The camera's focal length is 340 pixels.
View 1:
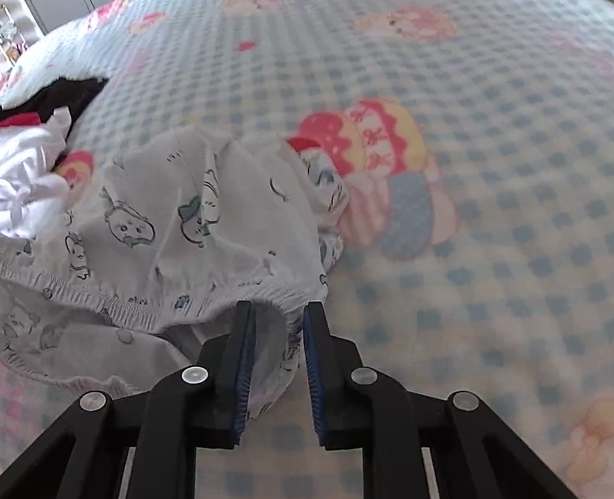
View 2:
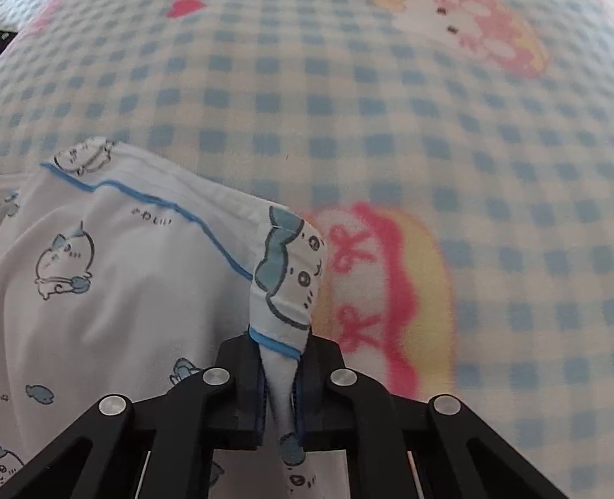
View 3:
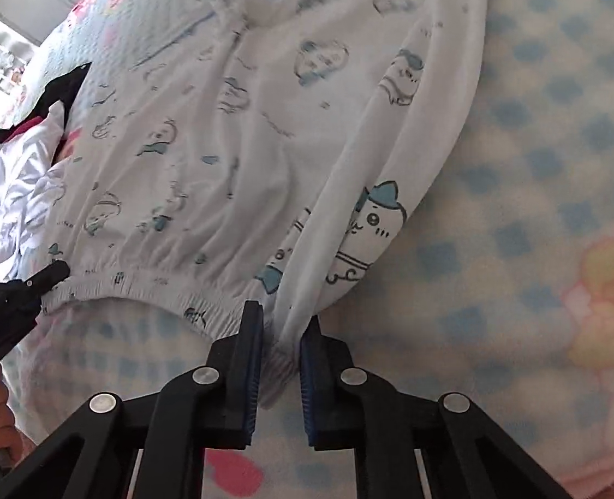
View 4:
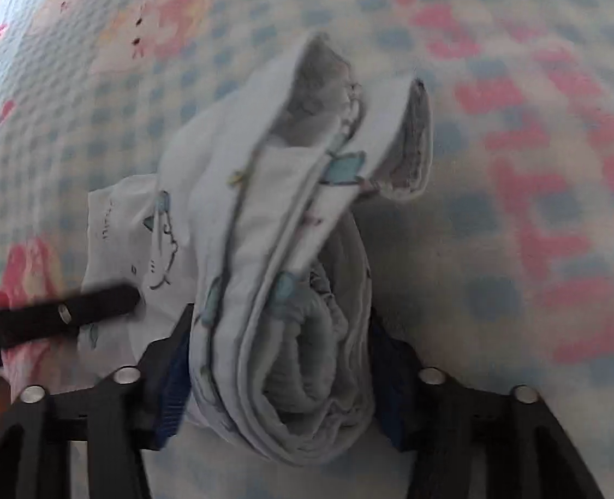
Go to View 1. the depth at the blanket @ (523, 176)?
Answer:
0.218m
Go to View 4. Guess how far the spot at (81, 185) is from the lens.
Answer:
0.201m
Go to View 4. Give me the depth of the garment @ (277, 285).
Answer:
0.075m
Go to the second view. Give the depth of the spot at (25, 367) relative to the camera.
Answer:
0.100m
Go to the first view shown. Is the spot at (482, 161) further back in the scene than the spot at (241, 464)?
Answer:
Yes
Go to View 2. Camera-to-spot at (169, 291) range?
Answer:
0.124m
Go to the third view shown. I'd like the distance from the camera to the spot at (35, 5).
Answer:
1.542m
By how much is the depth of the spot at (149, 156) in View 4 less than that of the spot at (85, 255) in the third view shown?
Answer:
0.055m
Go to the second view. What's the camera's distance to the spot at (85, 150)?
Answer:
0.152m
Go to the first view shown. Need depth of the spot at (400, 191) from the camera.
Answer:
0.248m
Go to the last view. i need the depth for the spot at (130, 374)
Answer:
0.072m
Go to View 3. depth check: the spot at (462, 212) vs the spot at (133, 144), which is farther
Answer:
The spot at (133, 144)
